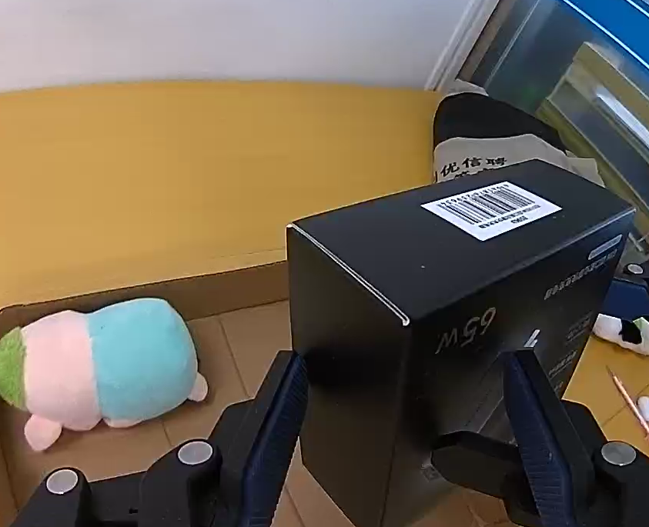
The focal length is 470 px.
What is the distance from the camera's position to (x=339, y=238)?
0.101m

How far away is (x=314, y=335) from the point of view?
10.9 cm

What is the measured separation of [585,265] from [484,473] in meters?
0.062

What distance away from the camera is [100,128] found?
629 mm

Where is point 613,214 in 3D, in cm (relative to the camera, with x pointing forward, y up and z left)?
(11.5, 1.3, -8.2)

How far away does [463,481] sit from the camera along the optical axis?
106 mm

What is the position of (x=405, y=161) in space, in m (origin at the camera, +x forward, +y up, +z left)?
(0.801, 0.177, -0.139)

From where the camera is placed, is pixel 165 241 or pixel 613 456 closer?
pixel 613 456

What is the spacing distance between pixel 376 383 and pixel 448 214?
4.4cm

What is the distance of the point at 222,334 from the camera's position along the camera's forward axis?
19.30 inches

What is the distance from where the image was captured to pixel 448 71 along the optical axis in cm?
99.7

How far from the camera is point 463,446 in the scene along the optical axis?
105 mm

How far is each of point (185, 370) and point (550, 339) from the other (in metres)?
0.313

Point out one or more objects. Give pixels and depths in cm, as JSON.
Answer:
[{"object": "black cardboard charger box", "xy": [451, 315], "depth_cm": 8.6}, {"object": "yellow wooden table", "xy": [51, 185], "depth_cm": 54.2}]

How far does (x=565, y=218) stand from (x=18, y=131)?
2.366ft

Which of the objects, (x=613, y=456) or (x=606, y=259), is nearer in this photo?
(x=613, y=456)

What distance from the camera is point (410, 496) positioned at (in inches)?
4.75

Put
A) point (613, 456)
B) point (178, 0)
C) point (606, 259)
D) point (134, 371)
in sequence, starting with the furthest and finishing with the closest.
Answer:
point (178, 0)
point (134, 371)
point (606, 259)
point (613, 456)
